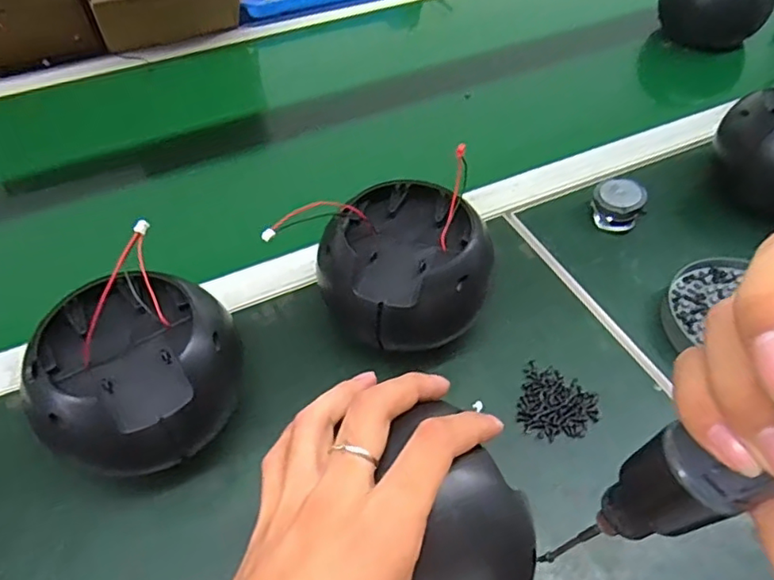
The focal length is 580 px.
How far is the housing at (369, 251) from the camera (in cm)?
43.1
